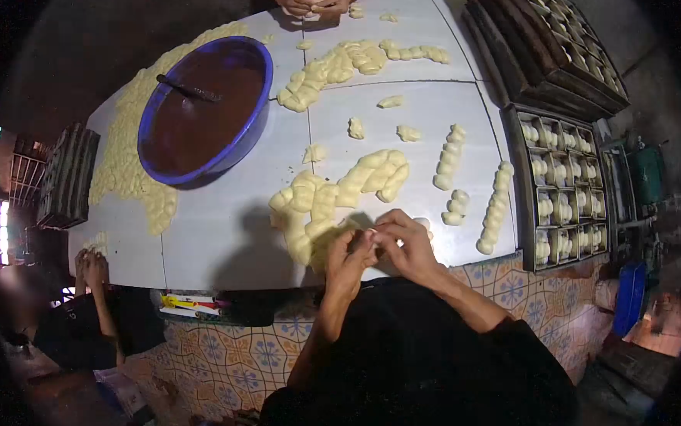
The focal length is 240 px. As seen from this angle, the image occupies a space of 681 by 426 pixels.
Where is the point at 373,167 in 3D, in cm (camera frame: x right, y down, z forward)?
(7.4, -10.3, 52.5)

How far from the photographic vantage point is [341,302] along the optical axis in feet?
1.131

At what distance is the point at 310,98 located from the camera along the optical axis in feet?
1.846

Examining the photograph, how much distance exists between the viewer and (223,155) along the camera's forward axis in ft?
1.352

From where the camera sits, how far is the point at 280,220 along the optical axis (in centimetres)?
52.8

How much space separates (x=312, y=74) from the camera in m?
0.560

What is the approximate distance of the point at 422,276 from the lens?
0.319 meters

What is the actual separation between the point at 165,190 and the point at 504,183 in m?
0.947

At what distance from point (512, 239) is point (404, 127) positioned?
0.398 meters

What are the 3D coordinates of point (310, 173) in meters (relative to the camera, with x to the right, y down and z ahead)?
(-0.069, -0.091, 0.540)

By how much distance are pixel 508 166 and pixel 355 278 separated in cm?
49.2

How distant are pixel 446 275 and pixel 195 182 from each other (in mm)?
669

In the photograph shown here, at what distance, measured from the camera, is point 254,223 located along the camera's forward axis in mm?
543

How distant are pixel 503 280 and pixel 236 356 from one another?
1971mm

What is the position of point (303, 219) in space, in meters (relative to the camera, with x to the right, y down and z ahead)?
(-0.083, 0.016, 0.529)

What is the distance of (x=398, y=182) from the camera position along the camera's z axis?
517 mm

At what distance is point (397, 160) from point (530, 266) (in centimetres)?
44.0

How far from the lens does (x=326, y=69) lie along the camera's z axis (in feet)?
1.828
